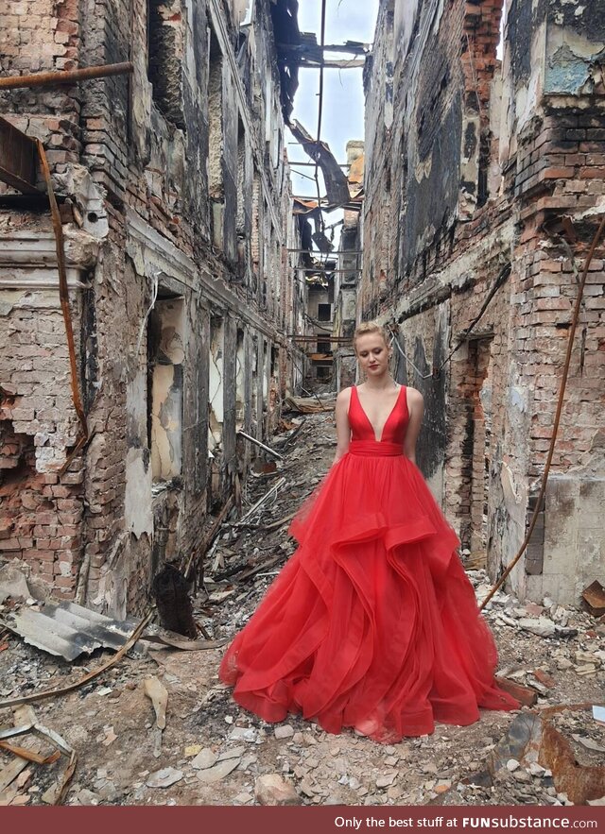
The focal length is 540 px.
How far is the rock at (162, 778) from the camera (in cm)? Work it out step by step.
Edge pixels: (146, 785), (182, 771)
Actual size ≈ 16.8 cm
Size in the image = √((182 − 146)² + (785 − 771)²) = 39 px
Depth = focal length × actual size / size in the image = 540 × 16.8 / 39 = 232.6 cm
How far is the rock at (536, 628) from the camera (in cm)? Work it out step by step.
Edge pixels: (518, 620), (555, 633)
Actual size ≈ 29.0 cm
Size in the image = √((555 − 518)² + (633 − 620)²) = 39 px
Depth = focal length × actual size / size in the image = 540 × 29.0 / 39 = 401.5 cm
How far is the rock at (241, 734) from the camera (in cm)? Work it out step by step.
Edge pixels: (229, 733), (256, 737)
Actual size ≈ 13.4 cm
Size in the image = √((256 − 229)² + (737 − 733)²) = 27 px
Depth = focal length × actual size / size in the image = 540 × 13.4 / 27 = 268.0 cm
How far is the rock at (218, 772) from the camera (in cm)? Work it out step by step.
Edge pixels: (198, 779), (240, 759)
Actual size ≈ 20.6 cm
Size in the image = √((240 − 198)² + (779 − 759)²) = 47 px
Depth = focal length × actual size / size in the image = 540 × 20.6 / 47 = 236.7 cm
